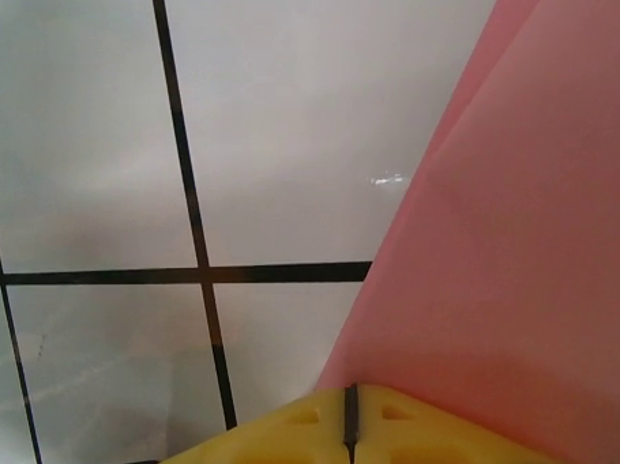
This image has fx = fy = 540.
What's the camera's distance to the paper at 585,229?
[A] 3.0 in [B] 4.7 in

A

Guess how far pixel 582,418 is from the lens.
[A] 1.7 in [B] 6.3 in [C] 3.2 in [D] 12.2 in

C

Quick one: depth of pixel 296,238?
[A] 11.1 in [B] 4.4 in [C] 7.0 in

B

Identify the one closer to the camera: pixel 526,233 or pixel 149,272.
[A] pixel 526,233 [B] pixel 149,272

A

So how far away from us is pixel 250,98 in this picture?
[A] 8.9 in [B] 4.4 in [C] 18.1 in [D] 2.2 in

B

Tell me the distance between the paper at 585,229 and pixel 141,19.
[A] 8.2 in [B] 4.2 in

B

